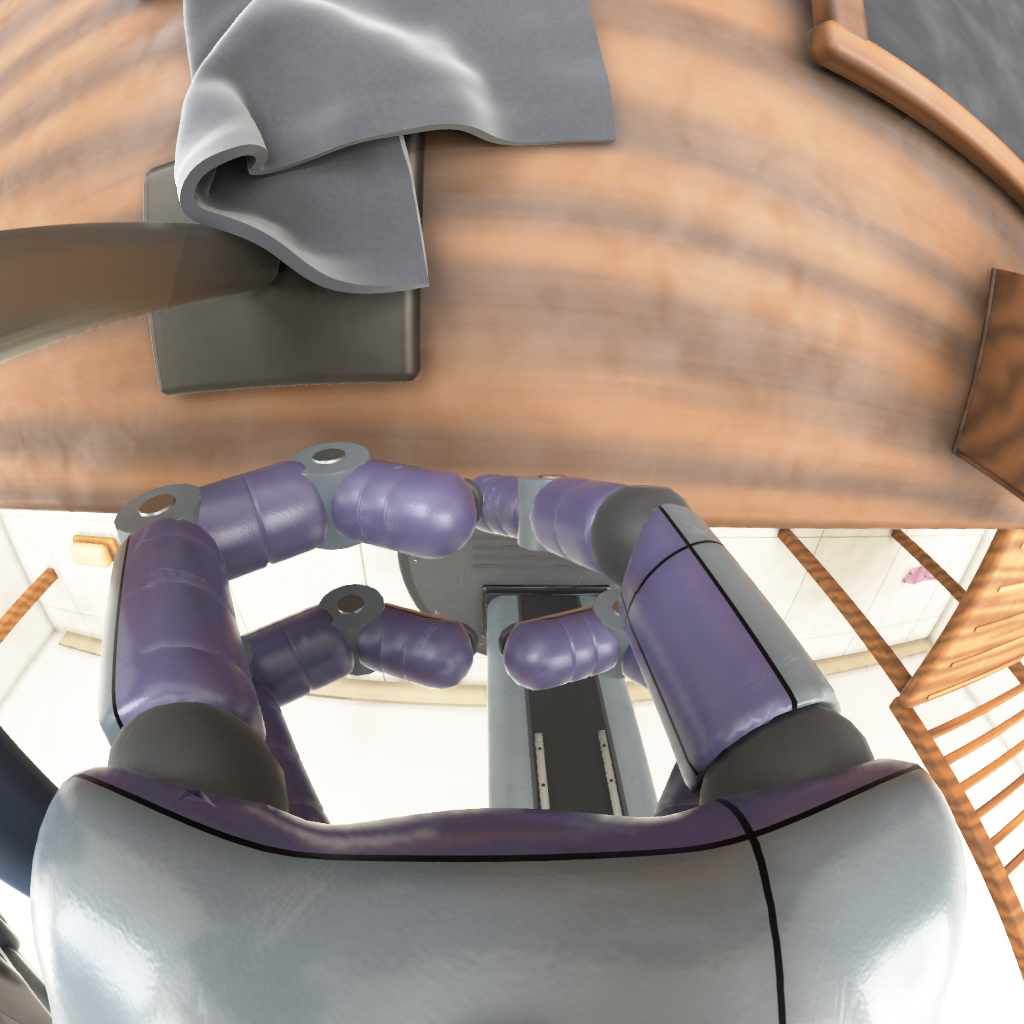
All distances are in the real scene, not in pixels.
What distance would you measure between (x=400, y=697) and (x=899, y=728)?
6.029 feet

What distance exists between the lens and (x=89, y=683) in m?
1.167

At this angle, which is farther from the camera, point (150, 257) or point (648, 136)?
point (648, 136)

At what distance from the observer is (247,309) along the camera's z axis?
15.4cm

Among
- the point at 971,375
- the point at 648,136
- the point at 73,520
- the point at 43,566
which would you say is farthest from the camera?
the point at 43,566

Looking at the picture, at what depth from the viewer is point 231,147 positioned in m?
0.086

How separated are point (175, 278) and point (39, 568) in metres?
2.138

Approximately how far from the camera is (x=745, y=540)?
1206 mm

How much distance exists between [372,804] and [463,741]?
1.102 feet

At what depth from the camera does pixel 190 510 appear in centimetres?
7.5

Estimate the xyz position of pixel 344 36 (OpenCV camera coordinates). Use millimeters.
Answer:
(-56, -158, 88)

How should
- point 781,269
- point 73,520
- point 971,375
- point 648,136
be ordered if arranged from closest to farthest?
1. point 648,136
2. point 781,269
3. point 971,375
4. point 73,520

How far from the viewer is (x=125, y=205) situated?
0.129 meters

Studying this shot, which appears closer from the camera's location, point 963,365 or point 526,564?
point 963,365

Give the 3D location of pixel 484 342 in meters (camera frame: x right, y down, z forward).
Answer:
(-0.011, -0.069, 0.180)

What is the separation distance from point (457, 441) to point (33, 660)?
234.2 centimetres

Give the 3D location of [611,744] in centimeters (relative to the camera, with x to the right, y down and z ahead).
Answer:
(14.4, 33.5, 60.3)

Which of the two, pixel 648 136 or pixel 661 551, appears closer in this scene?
pixel 661 551

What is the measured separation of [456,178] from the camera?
14.6 centimetres

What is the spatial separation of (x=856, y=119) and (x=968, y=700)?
7.776ft

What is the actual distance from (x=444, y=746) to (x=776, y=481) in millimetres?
1290

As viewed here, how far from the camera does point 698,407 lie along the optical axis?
19.7cm

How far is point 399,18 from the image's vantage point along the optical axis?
3.94 inches
